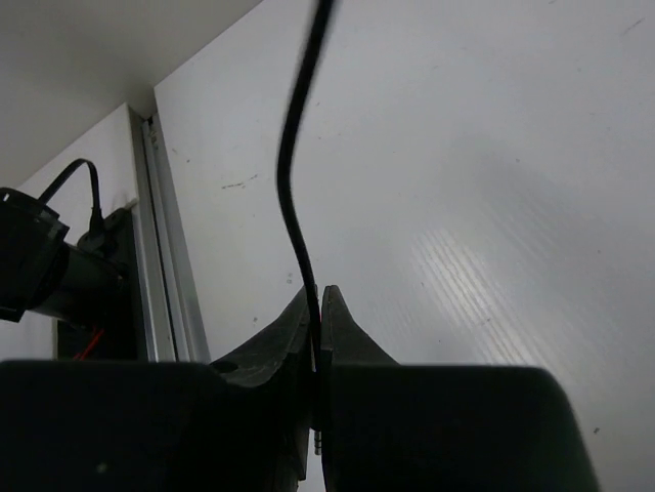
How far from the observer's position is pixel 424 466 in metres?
0.029

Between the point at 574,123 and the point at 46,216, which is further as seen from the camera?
the point at 46,216

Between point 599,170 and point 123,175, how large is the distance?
45.7 cm

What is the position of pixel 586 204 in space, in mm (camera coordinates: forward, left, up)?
(233, -146, 22)

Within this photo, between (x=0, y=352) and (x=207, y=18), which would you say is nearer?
(x=0, y=352)

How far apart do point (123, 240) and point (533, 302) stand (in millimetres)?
372

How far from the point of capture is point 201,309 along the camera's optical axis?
1.080ft

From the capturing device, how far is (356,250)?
0.944ft

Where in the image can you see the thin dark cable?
(286, 185)

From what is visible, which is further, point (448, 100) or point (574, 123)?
point (448, 100)

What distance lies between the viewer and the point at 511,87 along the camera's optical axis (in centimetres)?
29.1

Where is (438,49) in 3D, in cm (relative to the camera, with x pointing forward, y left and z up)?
(33.9, -8.7, 16.4)

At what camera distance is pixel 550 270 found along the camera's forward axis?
227 mm

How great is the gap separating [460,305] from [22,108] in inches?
22.47

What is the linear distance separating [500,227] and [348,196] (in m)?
0.116

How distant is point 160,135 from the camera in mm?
499

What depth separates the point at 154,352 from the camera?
1.061 feet

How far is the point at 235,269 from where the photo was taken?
13.02 inches
